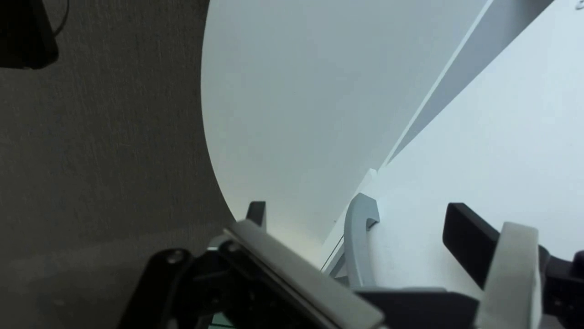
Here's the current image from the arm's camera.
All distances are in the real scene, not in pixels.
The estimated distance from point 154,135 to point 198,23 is 50 centimeters.
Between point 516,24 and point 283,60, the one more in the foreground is point 516,24.
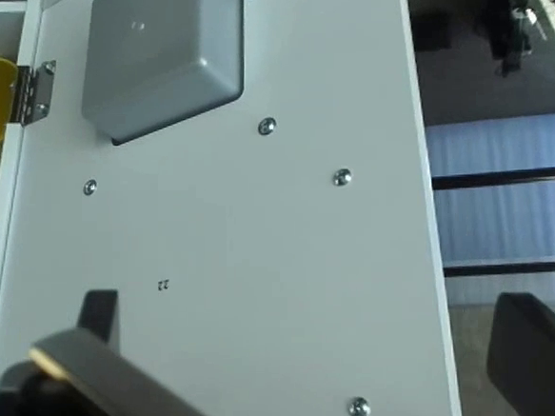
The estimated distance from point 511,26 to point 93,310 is 224 centimeters.
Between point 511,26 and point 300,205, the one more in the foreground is point 300,205.
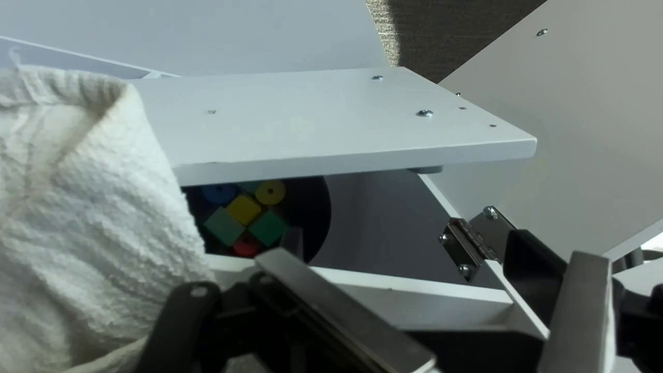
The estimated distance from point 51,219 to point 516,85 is 35 centimeters.
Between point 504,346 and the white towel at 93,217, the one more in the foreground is point 504,346.
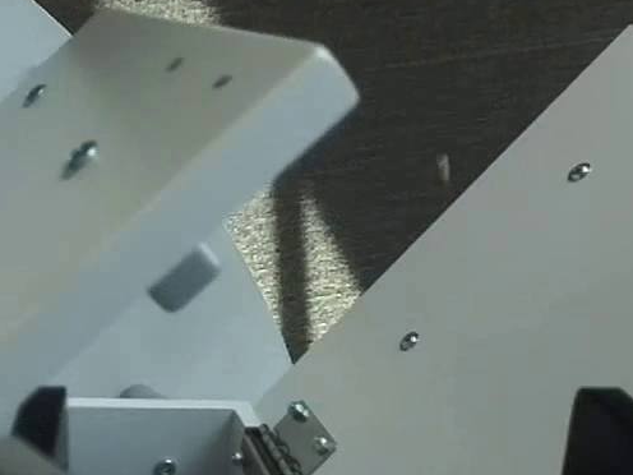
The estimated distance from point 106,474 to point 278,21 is 89 centimeters.
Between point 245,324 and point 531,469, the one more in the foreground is point 531,469.
